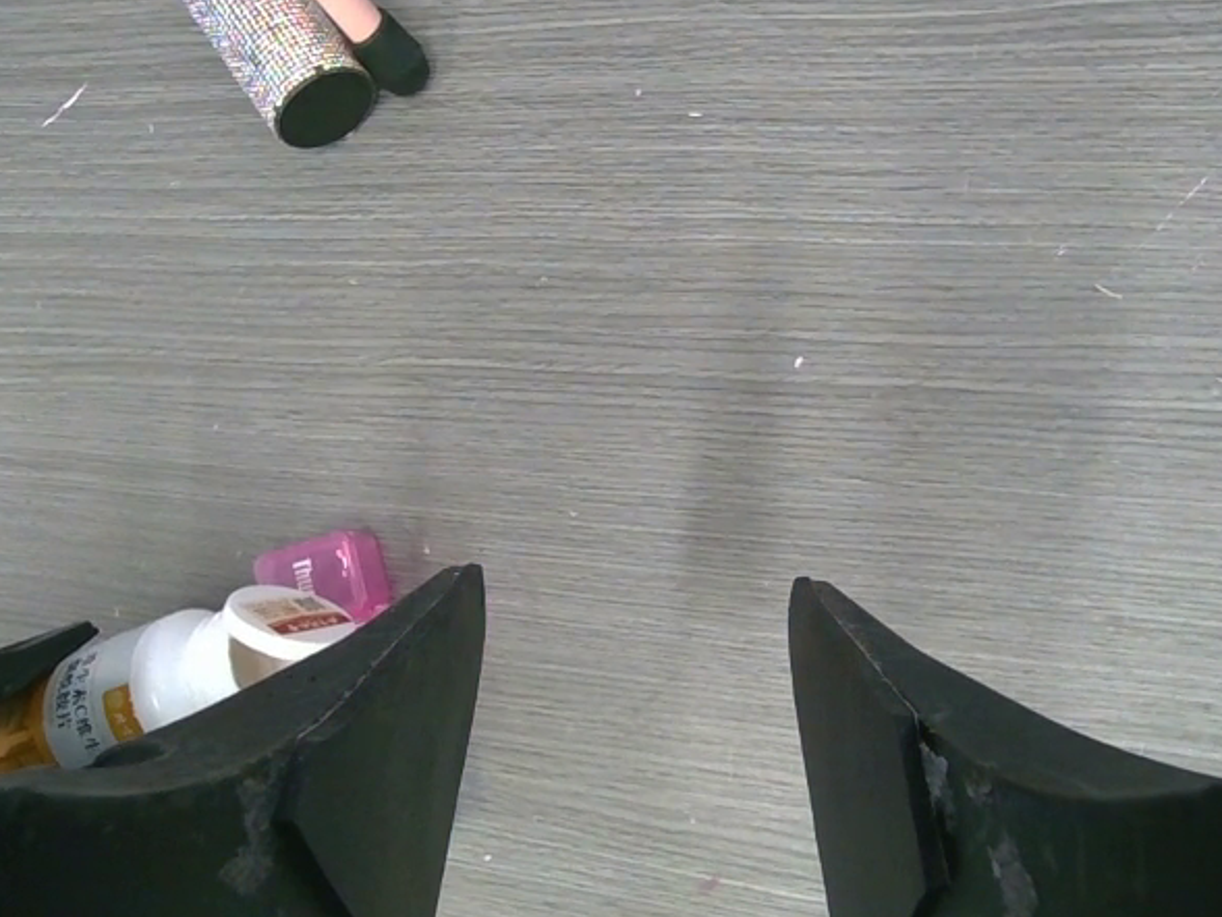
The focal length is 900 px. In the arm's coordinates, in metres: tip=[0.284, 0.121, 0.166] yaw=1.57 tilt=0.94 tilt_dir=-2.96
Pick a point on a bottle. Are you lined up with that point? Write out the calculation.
Bottle: at (154, 673)
Spot straight below the gripper: (746, 562)
Offset right in the picture ≈ -0.168 m
Offset up in the picture ≈ -0.033 m
Picture right, in the arm's axes = (cos(yaw), sin(yaw)) = (cos(1.57), sin(1.57)) = (0.001, 1.000)
Picture up, in the arm's axes = (-sin(yaw), cos(yaw)) = (-1.000, 0.001)
Move = offset right · picture right + offset up · picture up = -0.168 · (0.001, 1.000) + (-0.033) · (-1.000, 0.001) = (0.033, -0.168) m
Goal = tip + move = (0.284, 0.121) + (0.033, -0.168) = (0.317, -0.047) m
Length of the move = √(0.033² + (-0.168)²) = 0.171 m
Lined up (within 0.02 m)? 0.171 ≥ 0.02, so no
